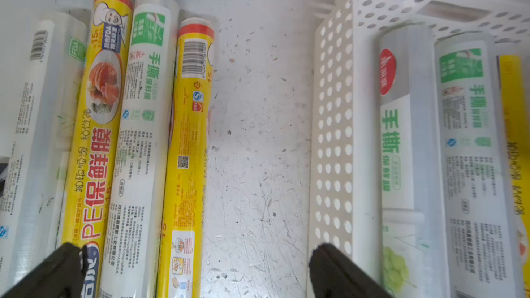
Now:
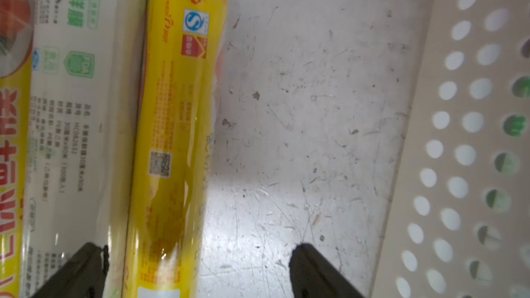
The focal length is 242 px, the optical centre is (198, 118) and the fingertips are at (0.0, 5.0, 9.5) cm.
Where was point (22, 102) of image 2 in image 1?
[114, 135]
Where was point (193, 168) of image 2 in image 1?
[199, 164]
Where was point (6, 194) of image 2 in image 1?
[102, 183]
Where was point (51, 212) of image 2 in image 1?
[132, 185]
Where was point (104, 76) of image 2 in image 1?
[158, 120]
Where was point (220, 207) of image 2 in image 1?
[213, 197]
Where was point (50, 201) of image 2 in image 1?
[132, 179]
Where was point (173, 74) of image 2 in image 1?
[188, 119]
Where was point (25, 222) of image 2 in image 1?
[114, 195]
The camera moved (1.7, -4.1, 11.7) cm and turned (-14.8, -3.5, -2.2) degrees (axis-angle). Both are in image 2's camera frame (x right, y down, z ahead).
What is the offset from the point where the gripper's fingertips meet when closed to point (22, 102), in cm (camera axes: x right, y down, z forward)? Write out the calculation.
Same point in image 1: (114, 135)
Lens distortion: small
Without the rotation = (114, 135) rotated by (14.8, 3.5, 2.2) degrees = (130, 69)
Parallax in x = 130 - 22 = 108 px
Pixels from centre = 130 - 198 = -68 px
Depth = (focal length * move right - pixels from centre * move ahead) / parallax = (242 * 1.7 - (-68) * 11.7) / 108 = (411.4 - (-795.6)) / 108 = 1207 / 108 = 11.2 cm
Right of the camera = (x - centre x) * depth / focal length = (22 - 198) * 11.2 / 242 = -8.1 cm
Down from the camera = (y - centre y) * depth / focal length = (102 - 118) * 11.2 / 242 = -0.7 cm
Offset = (right, down, depth) - fingertips = (-8.1, -0.7, 11.2) - (0.0, 5.0, 9.5) = (-8.1, -5.7, 1.7) cm
Between the fingers? no
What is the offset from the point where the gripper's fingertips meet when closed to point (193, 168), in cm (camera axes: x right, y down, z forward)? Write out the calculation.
Same point in image 1: (199, 164)
Lens distortion: small
Without the rotation = (199, 164) rotated by (14.8, 3.5, 2.2) degrees = (213, 101)
Parallax in y = 101 - 168 = -67 px
Pixels from centre = 101 - 118 = -17 px
Depth = (focal length * move down - pixels from centre * move ahead) / parallax = (242 * (-4.1) - (-17) * 11.7) / (-67) = (-992.2 - (-198.9)) / (-67) = -793.3 / (-67) = 11.8 cm
Right of the camera = (x - centre x) * depth / focal length = (193 - 198) * 11.8 / 242 = -0.2 cm
Down from the camera = (y - centre y) * depth / focal length = (168 - 118) * 11.8 / 242 = 2.4 cm
Offset = (right, down, depth) - fingertips = (-0.2, 2.4, 11.8) - (0.0, 5.0, 9.5) = (-0.2, -2.6, 2.3) cm
Between the fingers? no
